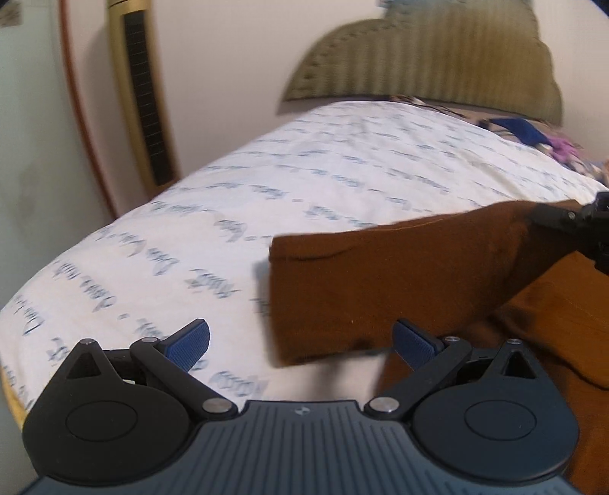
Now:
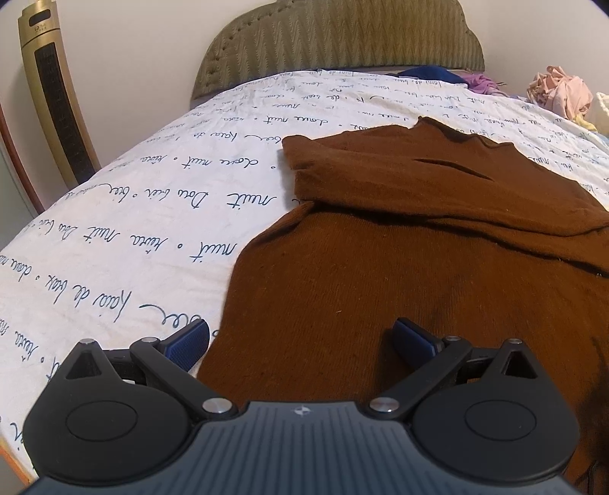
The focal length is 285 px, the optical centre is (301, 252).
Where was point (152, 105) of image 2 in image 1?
[239, 97]
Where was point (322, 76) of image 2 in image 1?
[429, 117]
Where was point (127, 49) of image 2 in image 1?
[222, 33]
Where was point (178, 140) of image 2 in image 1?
[295, 173]
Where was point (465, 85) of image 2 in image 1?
[550, 147]
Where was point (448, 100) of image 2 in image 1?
[545, 178]
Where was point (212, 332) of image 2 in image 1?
hidden
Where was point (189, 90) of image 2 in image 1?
[280, 91]
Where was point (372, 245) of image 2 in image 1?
hidden
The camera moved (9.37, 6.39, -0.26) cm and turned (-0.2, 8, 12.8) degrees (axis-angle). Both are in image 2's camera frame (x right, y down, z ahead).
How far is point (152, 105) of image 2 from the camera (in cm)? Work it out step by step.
In image 1: (239, 97)
Lens distortion: too large to triangulate
Depth by eye ~ 83.6 cm
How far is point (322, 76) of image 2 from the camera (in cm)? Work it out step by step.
In image 1: (429, 117)
Lens distortion: too large to triangulate
Depth by eye ~ 60.3 cm
